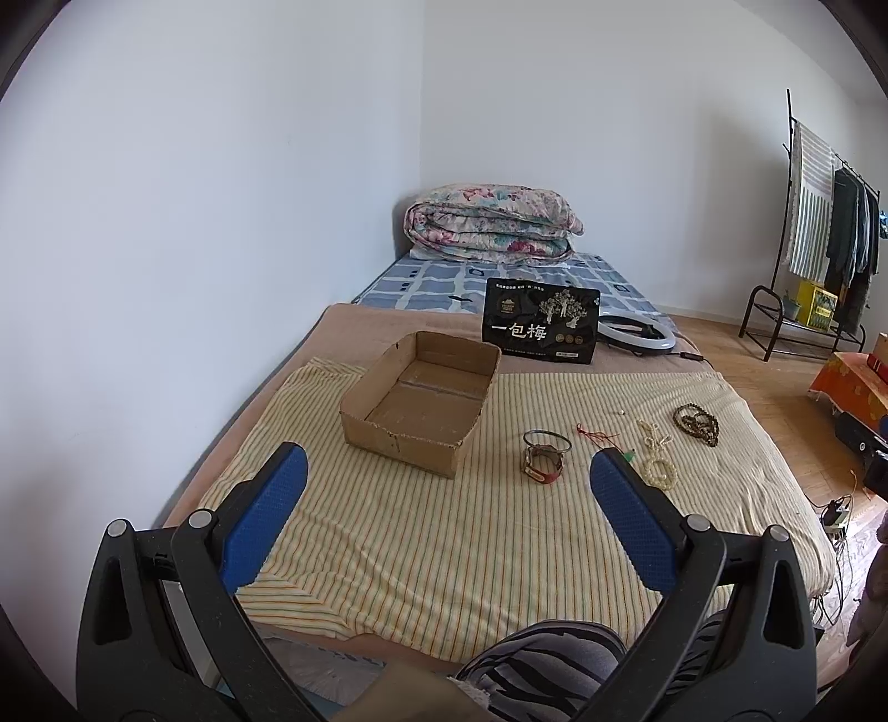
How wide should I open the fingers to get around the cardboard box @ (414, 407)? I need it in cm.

It measures about 18.4 centimetres.

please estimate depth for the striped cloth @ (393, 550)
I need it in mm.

It's roughly 316 millimetres from the lens.

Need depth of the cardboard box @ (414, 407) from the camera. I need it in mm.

It's 525 millimetres away.

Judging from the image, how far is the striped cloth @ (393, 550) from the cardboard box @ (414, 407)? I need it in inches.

Somewhere around 9.6 inches.

